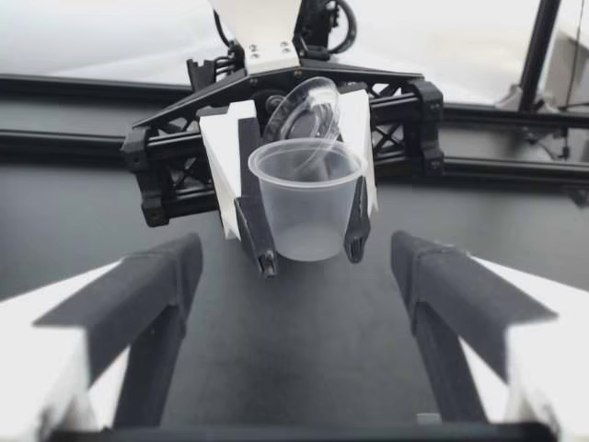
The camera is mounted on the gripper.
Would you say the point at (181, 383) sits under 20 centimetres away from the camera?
No
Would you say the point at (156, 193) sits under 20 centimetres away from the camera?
No
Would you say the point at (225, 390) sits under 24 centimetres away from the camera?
No
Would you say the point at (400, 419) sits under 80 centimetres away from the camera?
Yes
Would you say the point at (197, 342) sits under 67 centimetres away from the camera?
Yes
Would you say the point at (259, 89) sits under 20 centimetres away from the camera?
No
